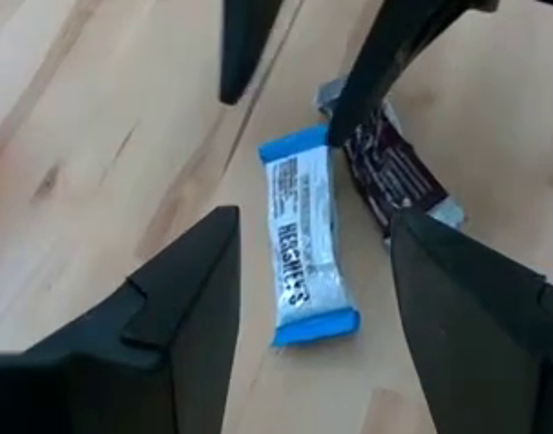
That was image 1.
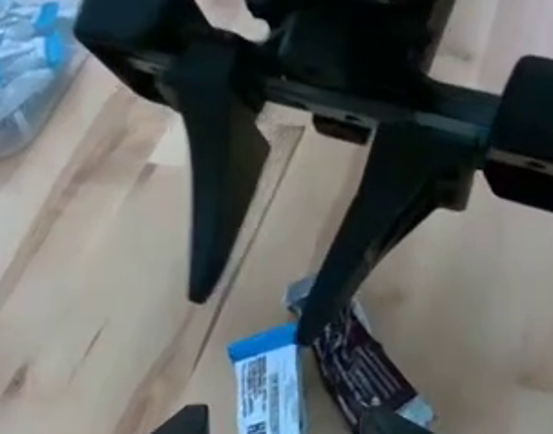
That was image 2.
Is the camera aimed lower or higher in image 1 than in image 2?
lower
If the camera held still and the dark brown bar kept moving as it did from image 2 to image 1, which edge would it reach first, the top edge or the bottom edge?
the top edge
